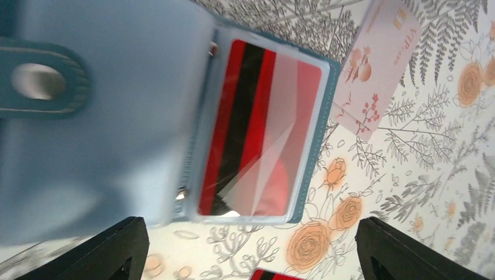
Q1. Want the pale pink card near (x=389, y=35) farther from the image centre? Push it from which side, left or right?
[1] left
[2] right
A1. 1

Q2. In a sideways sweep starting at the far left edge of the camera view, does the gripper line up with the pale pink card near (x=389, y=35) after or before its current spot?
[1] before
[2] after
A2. 2

